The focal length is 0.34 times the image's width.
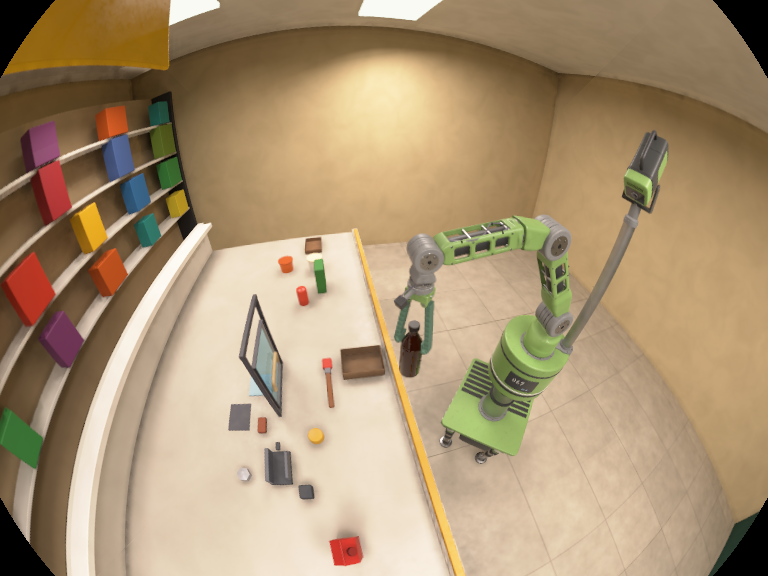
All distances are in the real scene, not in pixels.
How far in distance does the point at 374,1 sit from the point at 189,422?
325.9cm

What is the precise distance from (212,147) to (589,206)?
5325mm

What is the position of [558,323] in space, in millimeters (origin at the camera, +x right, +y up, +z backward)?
(652, -133, -831)

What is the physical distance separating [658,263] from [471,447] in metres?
3.10

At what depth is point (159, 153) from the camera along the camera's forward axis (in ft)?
6.41

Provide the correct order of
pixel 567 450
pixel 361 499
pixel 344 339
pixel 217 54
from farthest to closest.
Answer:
pixel 217 54 → pixel 567 450 → pixel 344 339 → pixel 361 499

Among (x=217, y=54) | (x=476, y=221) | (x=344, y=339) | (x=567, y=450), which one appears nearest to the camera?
(x=344, y=339)

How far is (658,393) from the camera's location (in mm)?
1715

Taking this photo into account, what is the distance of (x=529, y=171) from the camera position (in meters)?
3.72

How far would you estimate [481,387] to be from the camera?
61.56 inches

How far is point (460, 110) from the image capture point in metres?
2.96

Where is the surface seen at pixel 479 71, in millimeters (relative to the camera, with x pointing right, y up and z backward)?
(1314, 2980, -2598)

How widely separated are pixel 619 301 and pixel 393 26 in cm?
464.8

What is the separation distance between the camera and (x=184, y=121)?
2205 mm

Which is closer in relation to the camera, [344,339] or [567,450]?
[344,339]

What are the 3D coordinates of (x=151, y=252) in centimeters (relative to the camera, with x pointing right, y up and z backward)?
(-274.5, 41.9, -224.0)

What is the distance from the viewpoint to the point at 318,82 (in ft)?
7.96

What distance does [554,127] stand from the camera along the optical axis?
3183 millimetres

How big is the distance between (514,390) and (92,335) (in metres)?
3.06

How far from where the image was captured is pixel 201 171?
2696 millimetres

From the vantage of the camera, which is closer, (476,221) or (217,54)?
(217,54)

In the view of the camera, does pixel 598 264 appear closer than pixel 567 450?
No

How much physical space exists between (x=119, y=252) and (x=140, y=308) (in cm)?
146.0
